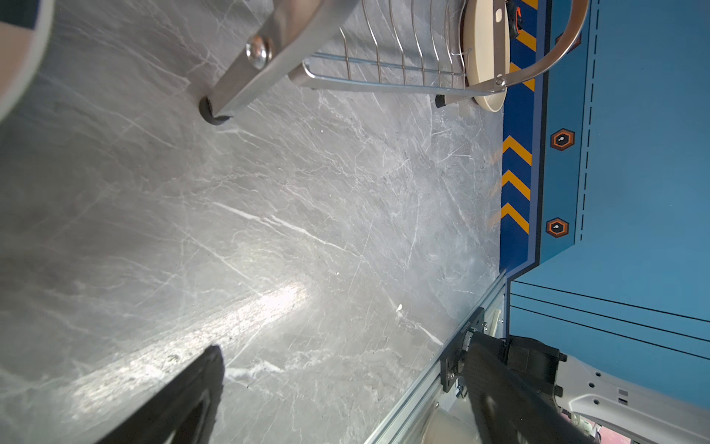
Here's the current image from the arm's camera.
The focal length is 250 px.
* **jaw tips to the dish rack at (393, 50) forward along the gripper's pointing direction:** 26.3 centimeters
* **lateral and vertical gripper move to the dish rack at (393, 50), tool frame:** right 5.7 centimeters / up 12.0 centimeters
